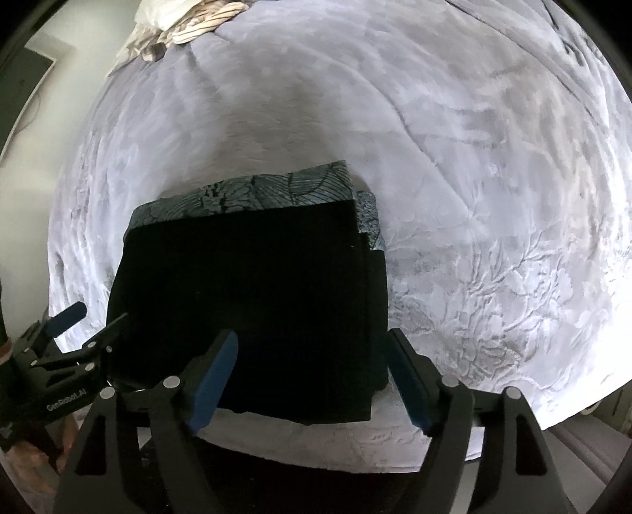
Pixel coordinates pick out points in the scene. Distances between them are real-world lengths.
Can you estimate how far pixel [348, 186] is from pixel [208, 301]? Tell me briefly. Best guess: 14.3 cm.
If I drew a straight line from pixel [317, 171] to pixel [413, 371], how long would it be? Answer in a sentence. My estimate is 15.9 cm.
How far into the scene is pixel [218, 76], counting from the camera? Tell me briefly. Estimated at 27.9 cm.
Pixel [413, 371] and pixel [348, 186]: which of them is farther from the lens? Answer in a sentence. That would be pixel [348, 186].
Which is nearest the camera out of pixel [139, 232] and pixel [213, 308]? Answer in a sentence. Pixel [213, 308] is in front.
